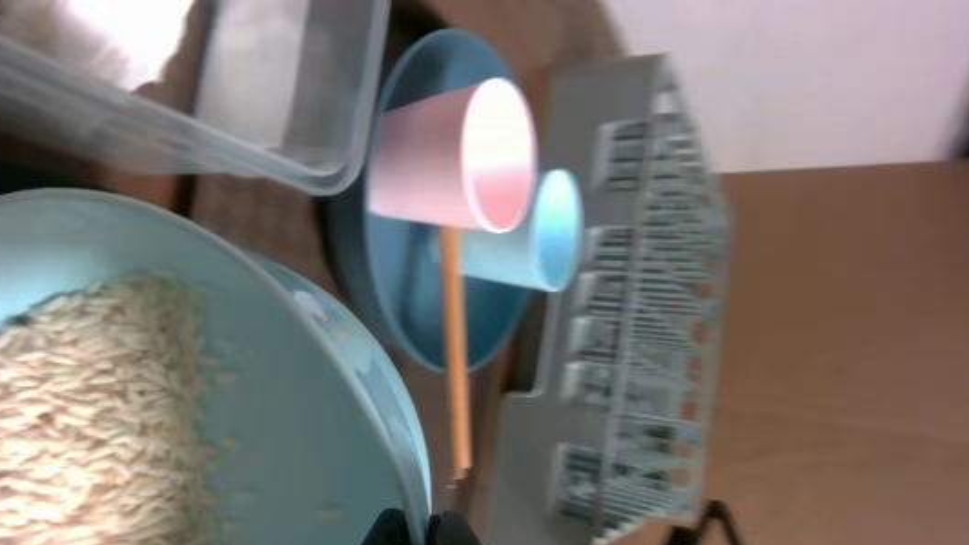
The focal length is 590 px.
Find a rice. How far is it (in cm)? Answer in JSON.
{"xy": [22, 540], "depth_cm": 12.6}
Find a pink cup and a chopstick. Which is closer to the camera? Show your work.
Pink cup: pixel (452, 164), depth ≈ 27.9 cm
Chopstick: pixel (452, 325), depth ≈ 35.7 cm
Depths: 27.9 < 35.7
Closer to the camera: pink cup
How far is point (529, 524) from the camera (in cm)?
50.4
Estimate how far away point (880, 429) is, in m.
0.882
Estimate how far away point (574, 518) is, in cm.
48.6
